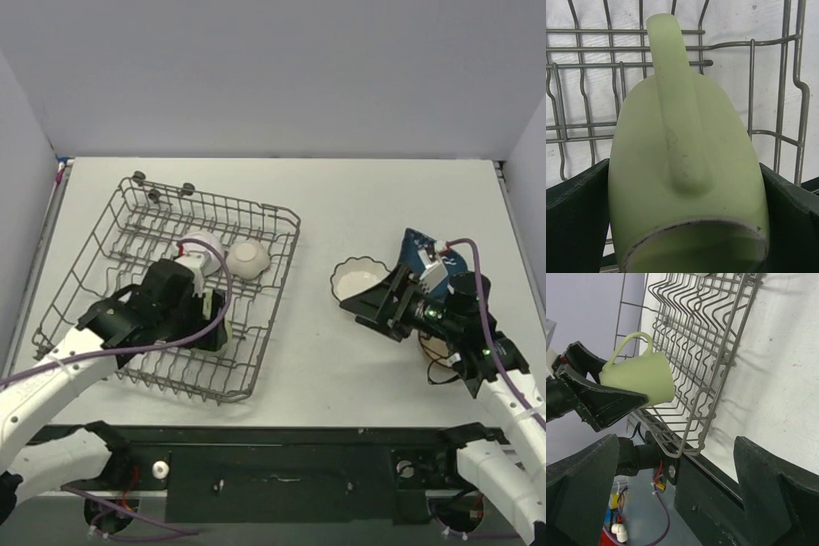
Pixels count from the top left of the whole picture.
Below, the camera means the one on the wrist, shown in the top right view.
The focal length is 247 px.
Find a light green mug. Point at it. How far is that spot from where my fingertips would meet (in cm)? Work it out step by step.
Where the fingertips would meet: pixel (685, 167), depth ≈ 14.9 cm
Light green mug: pixel (687, 165), depth ≈ 8.1 cm
Ahead = object depth − fingertip depth = 8.1 − 14.9 = -6.8 cm
Right of the fingertips ≈ 0.3 cm
Down from the fingertips ≈ -0.8 cm
Total distance = √(ahead² + right² + down²) = √((-6.8)² + 0.3² + (-0.8)²) = 6.9 cm
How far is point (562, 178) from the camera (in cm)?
25.1
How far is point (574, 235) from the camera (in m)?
0.094
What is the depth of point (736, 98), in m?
0.274
